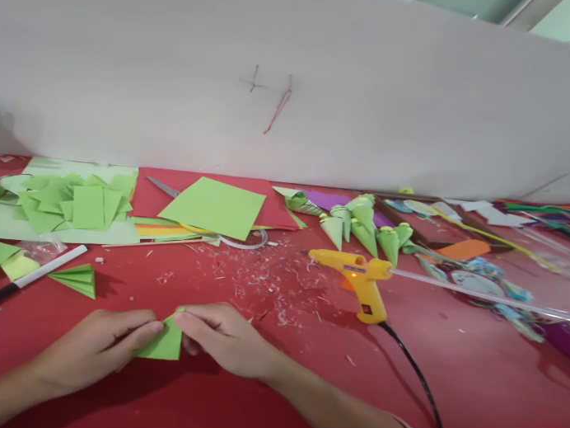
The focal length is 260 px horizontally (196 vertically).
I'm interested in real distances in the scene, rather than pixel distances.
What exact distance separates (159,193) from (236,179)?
0.202 meters

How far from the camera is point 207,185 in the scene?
0.510 metres

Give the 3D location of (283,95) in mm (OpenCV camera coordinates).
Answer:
(-7, -283, 508)

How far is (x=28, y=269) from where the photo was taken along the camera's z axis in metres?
0.217

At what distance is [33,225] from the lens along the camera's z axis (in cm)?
25.8

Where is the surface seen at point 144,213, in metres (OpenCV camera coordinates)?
(-0.221, -0.004, 0.378)

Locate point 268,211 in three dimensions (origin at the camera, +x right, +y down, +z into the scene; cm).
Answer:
(-3.3, -0.8, 52.6)

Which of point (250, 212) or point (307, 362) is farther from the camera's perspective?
point (250, 212)

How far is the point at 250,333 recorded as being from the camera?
0.718 feet

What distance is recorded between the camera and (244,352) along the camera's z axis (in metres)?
0.203

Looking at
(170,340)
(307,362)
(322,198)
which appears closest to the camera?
(170,340)

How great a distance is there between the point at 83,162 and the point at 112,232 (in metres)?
0.269

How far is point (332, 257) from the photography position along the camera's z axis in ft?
1.299

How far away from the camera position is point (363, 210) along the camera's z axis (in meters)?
0.585

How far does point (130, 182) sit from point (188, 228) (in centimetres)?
19.4

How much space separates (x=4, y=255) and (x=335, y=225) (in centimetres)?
51.7

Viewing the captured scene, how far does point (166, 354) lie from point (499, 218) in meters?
0.996

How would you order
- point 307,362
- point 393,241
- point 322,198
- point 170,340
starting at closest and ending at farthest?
point 170,340, point 307,362, point 393,241, point 322,198

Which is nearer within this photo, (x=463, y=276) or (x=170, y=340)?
(x=170, y=340)

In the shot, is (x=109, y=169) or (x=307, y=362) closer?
(x=307, y=362)

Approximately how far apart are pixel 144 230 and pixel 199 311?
8.14 inches

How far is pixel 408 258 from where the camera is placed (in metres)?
0.578

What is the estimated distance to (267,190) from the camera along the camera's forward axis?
1.962ft
